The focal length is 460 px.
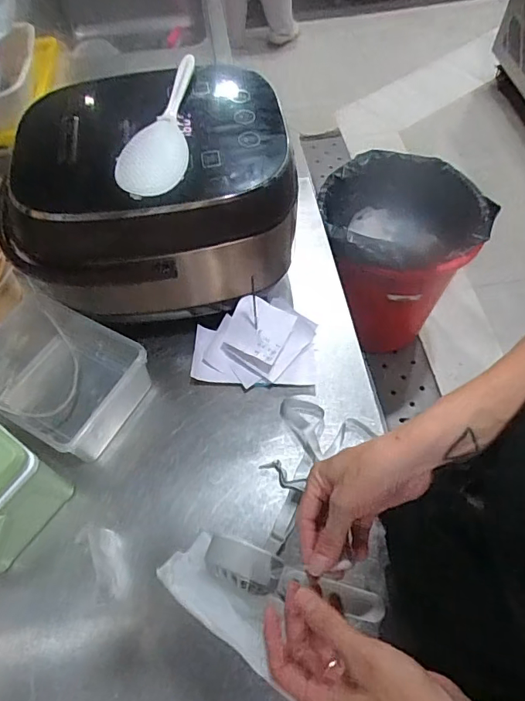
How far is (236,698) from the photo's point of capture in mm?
478

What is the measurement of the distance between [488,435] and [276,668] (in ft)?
0.84

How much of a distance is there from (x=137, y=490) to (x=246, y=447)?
0.478 ft

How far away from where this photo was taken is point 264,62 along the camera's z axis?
2.47 metres

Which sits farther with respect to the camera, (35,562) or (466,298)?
(466,298)

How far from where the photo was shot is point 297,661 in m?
0.38

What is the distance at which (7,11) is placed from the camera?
683 millimetres

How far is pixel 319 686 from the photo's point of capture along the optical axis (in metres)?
0.35

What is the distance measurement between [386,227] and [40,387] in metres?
1.11

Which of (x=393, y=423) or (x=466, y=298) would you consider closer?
(x=393, y=423)

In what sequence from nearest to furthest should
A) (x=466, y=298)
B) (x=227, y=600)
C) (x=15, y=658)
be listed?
(x=227, y=600)
(x=15, y=658)
(x=466, y=298)

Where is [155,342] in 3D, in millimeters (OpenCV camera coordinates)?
(-158, -12, 686)

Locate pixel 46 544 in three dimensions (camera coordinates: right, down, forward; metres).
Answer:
(-0.263, 0.235, 0.565)

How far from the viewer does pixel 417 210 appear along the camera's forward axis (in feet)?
4.54

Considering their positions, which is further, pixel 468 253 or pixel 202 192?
pixel 468 253

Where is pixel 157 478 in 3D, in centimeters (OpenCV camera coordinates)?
(-13.3, 16.1, 58.6)

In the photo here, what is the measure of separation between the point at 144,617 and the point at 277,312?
1.274 feet

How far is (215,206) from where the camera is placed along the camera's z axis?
1.584 feet

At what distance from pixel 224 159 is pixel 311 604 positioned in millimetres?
435

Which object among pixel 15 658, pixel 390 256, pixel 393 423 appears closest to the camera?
pixel 15 658

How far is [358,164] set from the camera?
1.32 m

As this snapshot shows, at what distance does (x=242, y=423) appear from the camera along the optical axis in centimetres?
61.7

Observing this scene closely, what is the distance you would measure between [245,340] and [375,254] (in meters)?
0.68
